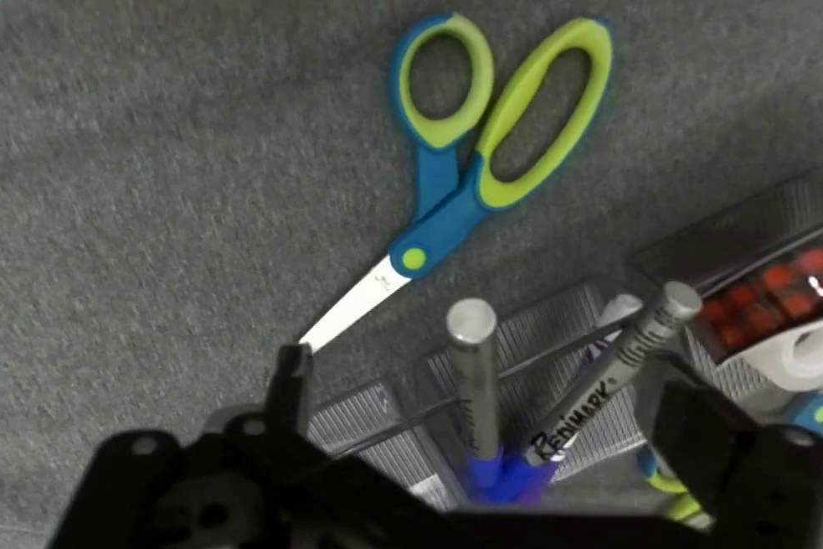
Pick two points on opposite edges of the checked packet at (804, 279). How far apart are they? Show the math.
Actual size ≈ 2.6 cm
Edge pixels: (792, 250), (821, 319)
Apparent size = √((821 - 792)² + (319 - 250)²) = 75 px
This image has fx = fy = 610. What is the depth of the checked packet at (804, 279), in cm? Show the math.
Distance = focal length × actual size / apparent size = 610 × 2.6 / 75 = 21.1 cm
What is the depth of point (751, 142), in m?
0.272
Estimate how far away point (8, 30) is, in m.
0.225
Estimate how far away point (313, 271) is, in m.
0.279
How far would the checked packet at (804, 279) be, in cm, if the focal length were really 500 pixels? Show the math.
Distance = focal length × actual size / apparent size = 500 × 2.6 / 75 = 17.3 cm
